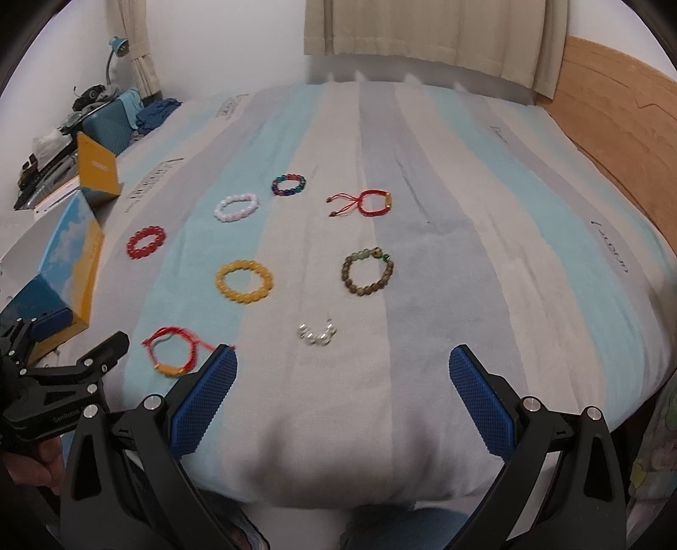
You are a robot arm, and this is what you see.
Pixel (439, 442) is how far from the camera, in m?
The camera is 0.172 meters from pixel (439, 442).
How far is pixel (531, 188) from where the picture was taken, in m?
Its depth is about 0.429 meters.
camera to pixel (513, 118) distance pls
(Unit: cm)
It's about 77.6 centimeters away.
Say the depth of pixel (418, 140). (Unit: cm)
56.2 centimeters from the camera.
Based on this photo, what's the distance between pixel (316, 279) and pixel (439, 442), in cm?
~20.2 centimeters
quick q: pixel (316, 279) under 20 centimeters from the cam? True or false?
False.
